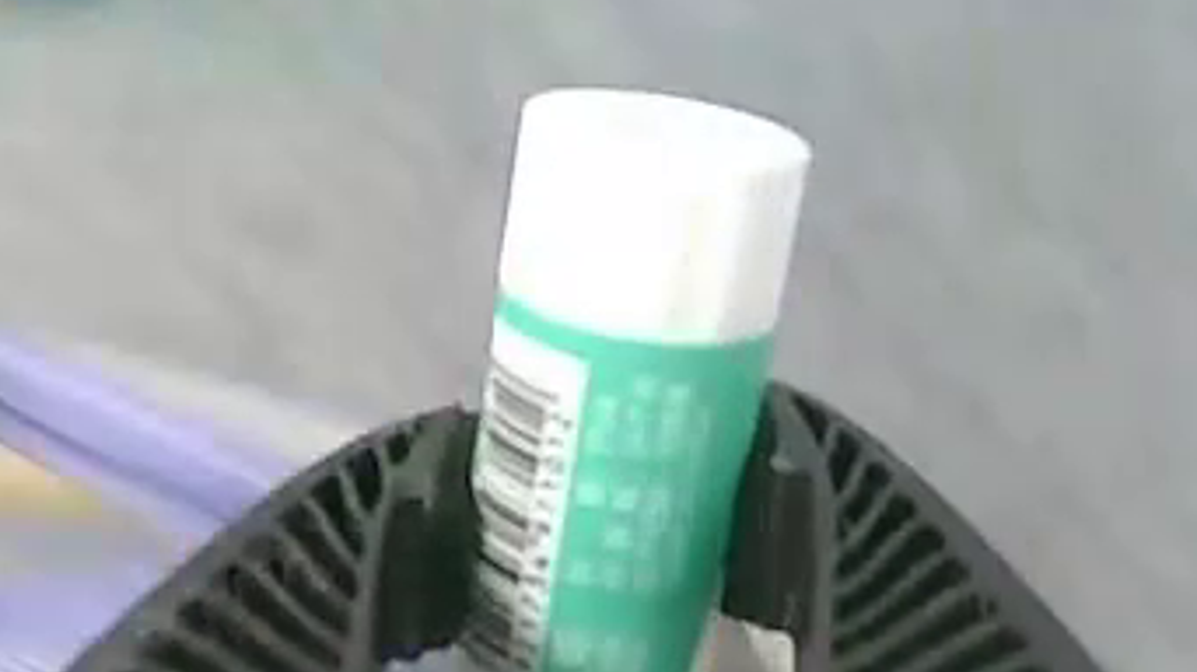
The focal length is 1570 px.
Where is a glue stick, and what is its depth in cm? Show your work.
Pixel: (631, 351)
Endpoints: (479, 520), (725, 558)
Size in the image = √((725 − 479)² + (558 − 520)²) = 249 px
Real size ≈ 2.0 cm
Depth = focal length × real size ÷ size in the image = 1570 × 2.0 ÷ 249 = 12.6 cm
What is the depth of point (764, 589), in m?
0.121
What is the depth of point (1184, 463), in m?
0.360
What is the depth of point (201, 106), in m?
0.499
